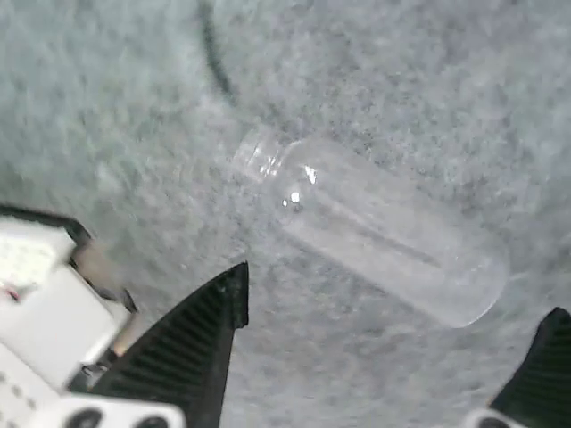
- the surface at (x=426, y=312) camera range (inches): 8.5
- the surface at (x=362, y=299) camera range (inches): 8.6
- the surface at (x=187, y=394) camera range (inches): 3.3
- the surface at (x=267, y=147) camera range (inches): 7.1
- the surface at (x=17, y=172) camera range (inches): 8.3
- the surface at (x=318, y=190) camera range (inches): 7.4
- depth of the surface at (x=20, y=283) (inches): 9.2
